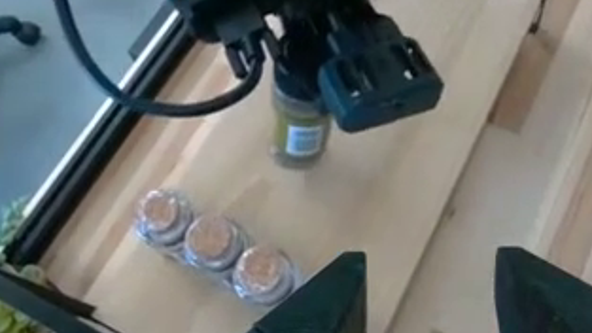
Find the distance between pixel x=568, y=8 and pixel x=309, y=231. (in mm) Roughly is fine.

330 millimetres.

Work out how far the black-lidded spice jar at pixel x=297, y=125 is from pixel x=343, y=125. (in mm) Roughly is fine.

122 millimetres.

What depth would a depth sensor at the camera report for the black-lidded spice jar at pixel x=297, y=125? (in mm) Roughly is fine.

404 millimetres.

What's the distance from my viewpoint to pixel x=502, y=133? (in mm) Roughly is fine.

511 millimetres.

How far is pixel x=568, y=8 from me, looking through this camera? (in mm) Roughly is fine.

553 millimetres.

